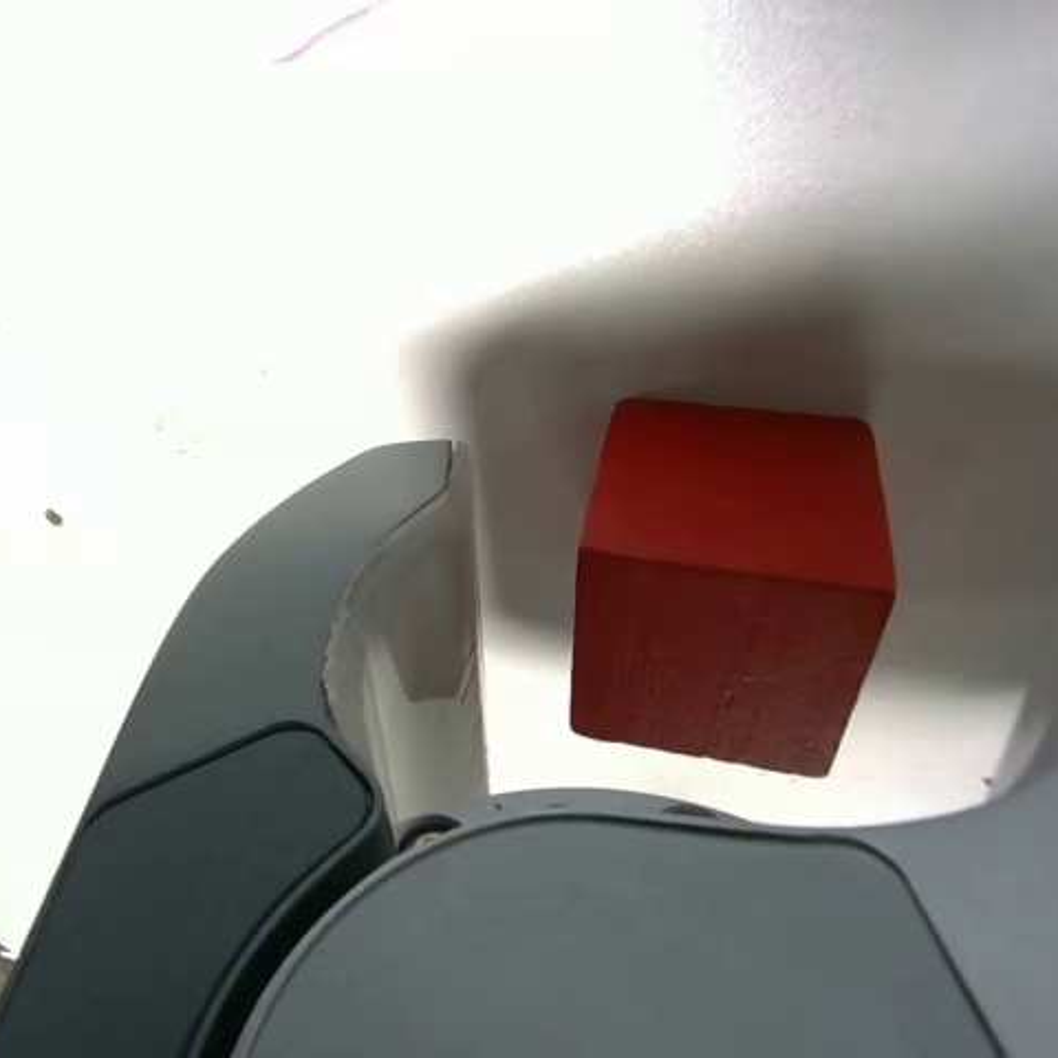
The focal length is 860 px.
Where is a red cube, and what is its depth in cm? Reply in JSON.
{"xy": [737, 574], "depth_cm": 10.9}
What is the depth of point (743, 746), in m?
0.126
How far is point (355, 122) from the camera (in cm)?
12.5
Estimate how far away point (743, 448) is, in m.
0.128
